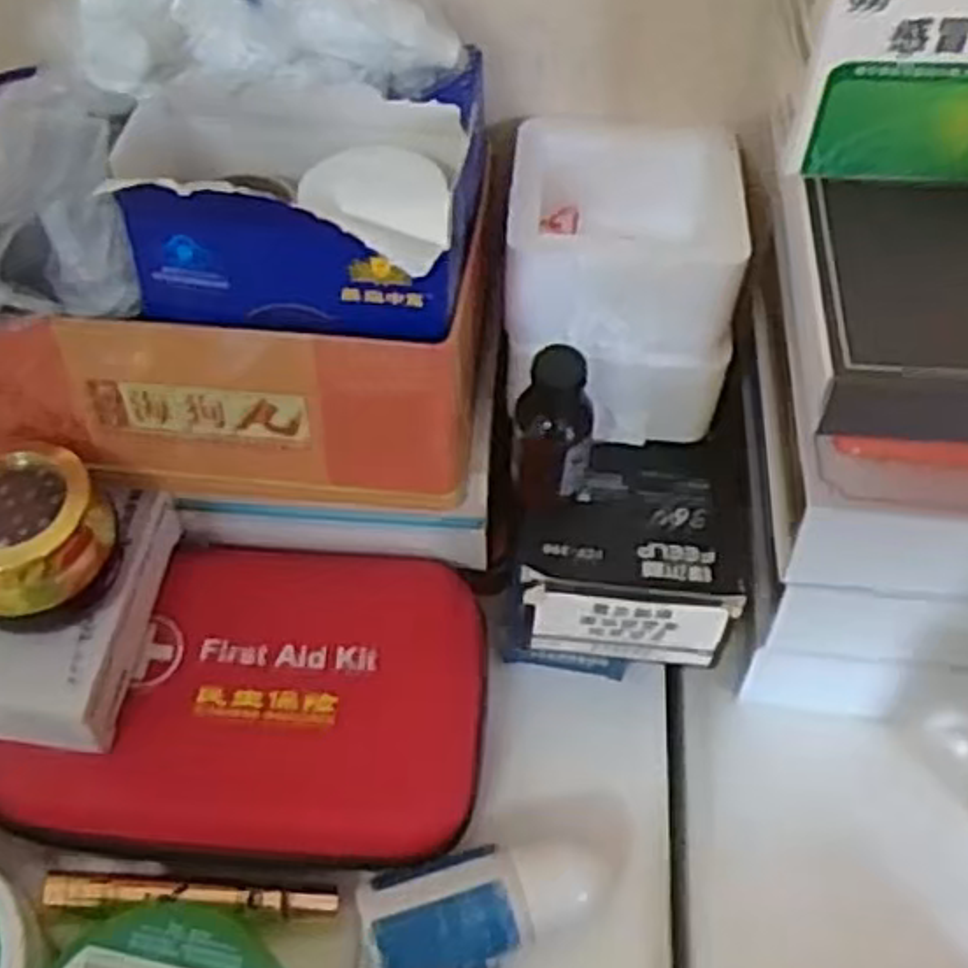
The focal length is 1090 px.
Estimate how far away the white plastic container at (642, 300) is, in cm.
46.1
